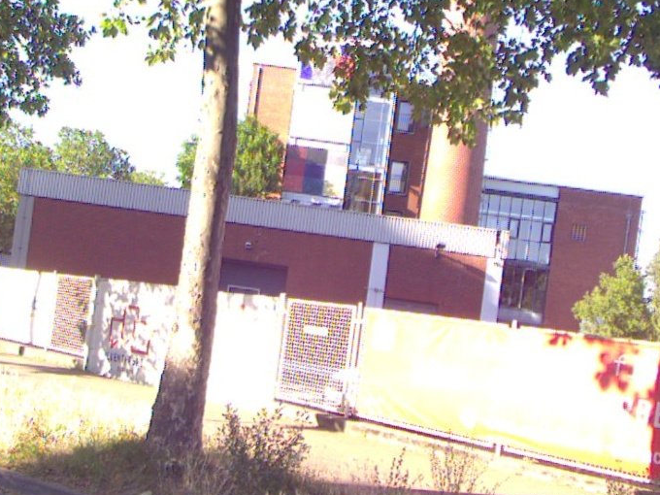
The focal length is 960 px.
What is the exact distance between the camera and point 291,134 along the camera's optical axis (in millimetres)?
55037

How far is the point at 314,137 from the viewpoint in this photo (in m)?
55.1

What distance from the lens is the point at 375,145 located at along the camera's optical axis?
210 ft

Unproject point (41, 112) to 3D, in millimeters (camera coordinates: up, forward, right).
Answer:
(2525, 18496, -5637)

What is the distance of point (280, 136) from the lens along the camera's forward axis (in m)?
63.8

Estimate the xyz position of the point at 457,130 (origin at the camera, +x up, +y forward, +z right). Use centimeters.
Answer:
(120, 1063, 135)

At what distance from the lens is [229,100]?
26.7ft

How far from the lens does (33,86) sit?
1982 cm

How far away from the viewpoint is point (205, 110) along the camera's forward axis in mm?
8137

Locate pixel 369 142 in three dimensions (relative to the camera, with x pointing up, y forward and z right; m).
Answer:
(6.60, 64.03, 2.44)

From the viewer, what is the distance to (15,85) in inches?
774

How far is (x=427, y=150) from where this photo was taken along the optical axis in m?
57.1
